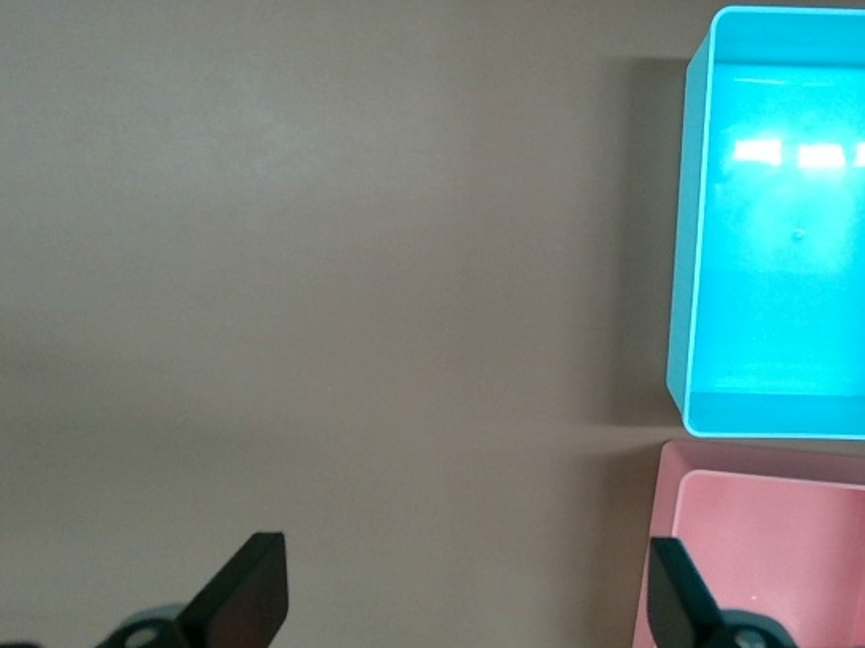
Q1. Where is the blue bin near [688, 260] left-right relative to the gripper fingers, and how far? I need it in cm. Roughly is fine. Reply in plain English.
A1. 15 centimeters right, more or less.

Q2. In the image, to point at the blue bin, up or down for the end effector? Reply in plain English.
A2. Move the hand up.

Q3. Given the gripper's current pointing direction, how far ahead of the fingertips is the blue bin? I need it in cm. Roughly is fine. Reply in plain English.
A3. 34 centimeters in the pointing direction.

